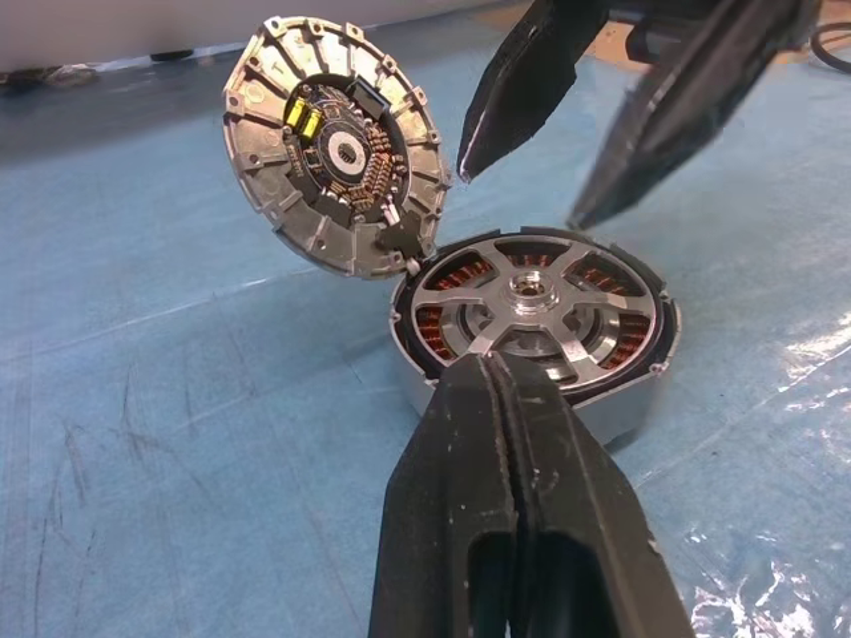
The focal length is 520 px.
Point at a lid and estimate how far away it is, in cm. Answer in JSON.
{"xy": [333, 138], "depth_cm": 18.9}
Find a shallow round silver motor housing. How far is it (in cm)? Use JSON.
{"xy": [560, 299], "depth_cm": 17.5}
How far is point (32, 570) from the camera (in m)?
0.152
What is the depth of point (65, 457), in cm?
18.3
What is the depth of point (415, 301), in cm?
18.2
